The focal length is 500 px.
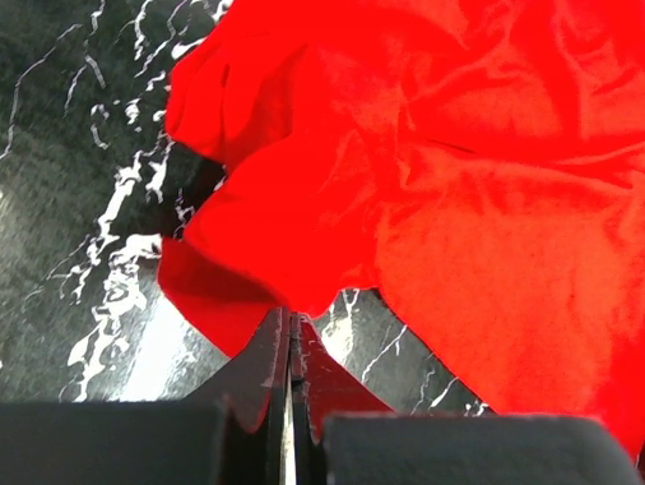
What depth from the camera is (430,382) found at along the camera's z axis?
377mm

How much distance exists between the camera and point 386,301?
0.352 meters

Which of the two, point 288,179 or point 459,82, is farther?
point 459,82

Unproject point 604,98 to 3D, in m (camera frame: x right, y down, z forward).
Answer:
(0.240, -0.122, 0.437)

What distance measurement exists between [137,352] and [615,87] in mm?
441

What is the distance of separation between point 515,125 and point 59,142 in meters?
0.323

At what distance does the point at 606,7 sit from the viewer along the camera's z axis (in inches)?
17.04

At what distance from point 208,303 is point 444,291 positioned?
0.657 feet

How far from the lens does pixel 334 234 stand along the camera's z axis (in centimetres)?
29.4

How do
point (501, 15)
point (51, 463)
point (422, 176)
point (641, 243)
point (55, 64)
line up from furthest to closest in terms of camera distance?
point (641, 243) → point (501, 15) → point (422, 176) → point (55, 64) → point (51, 463)

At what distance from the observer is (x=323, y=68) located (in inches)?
11.11

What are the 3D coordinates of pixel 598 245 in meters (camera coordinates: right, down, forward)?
(0.245, 0.003, 0.451)

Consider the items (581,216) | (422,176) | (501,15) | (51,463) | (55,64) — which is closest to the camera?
(51,463)

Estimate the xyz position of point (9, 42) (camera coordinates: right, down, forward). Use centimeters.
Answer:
(-15.6, -10.0, 24.1)

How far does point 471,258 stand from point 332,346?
134 mm

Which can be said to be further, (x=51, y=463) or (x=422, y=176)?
(x=422, y=176)

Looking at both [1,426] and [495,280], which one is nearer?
[1,426]

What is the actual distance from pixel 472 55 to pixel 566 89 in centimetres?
10.0

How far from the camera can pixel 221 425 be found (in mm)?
38

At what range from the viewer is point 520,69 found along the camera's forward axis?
0.396 m

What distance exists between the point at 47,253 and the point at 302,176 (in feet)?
0.460

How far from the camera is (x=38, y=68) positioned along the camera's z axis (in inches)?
9.74

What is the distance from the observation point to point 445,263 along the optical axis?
14.90 inches
